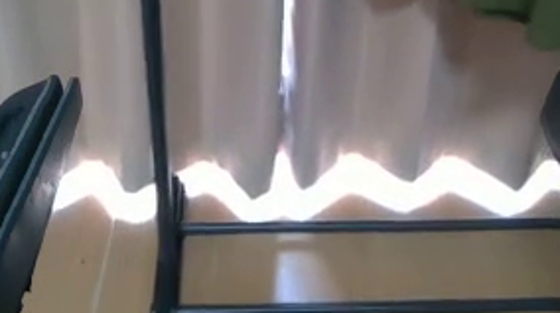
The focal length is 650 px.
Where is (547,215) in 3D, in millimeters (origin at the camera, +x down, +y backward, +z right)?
(96, -1096, 442)

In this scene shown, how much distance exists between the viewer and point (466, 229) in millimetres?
1070

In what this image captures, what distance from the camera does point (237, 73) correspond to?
3.247 ft

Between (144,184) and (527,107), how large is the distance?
2.099 ft

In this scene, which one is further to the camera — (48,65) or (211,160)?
(211,160)

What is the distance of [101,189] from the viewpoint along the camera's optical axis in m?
1.115

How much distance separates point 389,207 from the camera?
43.73 inches

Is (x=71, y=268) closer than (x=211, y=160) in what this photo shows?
Yes

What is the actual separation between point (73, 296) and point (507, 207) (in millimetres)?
714

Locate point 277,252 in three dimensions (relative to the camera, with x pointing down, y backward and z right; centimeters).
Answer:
(14.9, -103.0, -0.7)

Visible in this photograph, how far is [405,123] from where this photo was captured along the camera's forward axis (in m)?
1.058

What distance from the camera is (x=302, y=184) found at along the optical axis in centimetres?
111.4

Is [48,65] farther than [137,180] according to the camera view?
No

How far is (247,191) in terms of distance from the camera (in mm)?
1110

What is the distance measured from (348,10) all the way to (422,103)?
0.658ft

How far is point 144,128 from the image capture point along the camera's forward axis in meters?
1.044

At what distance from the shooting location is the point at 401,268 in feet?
3.318

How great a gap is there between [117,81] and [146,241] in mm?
258

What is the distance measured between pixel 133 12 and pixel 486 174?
65.4cm

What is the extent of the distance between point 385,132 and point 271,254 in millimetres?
278

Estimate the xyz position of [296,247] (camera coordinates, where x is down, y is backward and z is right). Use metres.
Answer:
(0.141, -1.041, 0.024)
